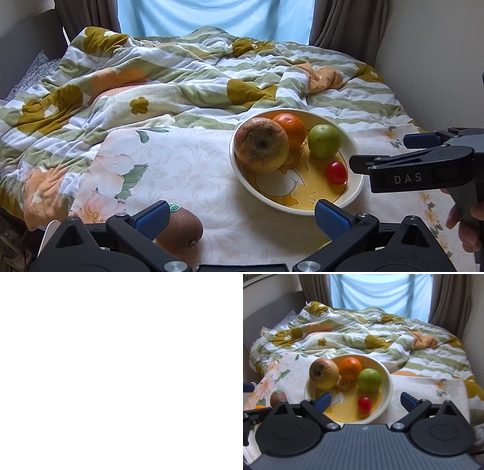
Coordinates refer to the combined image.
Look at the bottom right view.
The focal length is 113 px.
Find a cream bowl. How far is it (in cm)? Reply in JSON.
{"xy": [387, 379], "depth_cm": 24.2}
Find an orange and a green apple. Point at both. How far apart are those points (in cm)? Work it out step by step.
Orange: pixel (350, 369), depth ≈ 25.3 cm
Green apple: pixel (369, 379), depth ≈ 22.9 cm
Difference in the image plane ≈ 4.8 cm
Depth difference = 25.3 - 22.9 = 2.4 cm
Total distance = √(difference in the image plane² + depth difference²) = √(4.8² + 2.4²) = 5.4 cm
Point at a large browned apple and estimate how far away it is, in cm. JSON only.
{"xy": [323, 375], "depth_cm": 21.8}
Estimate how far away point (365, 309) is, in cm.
112.0
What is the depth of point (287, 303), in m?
1.017
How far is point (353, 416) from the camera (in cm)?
21.0
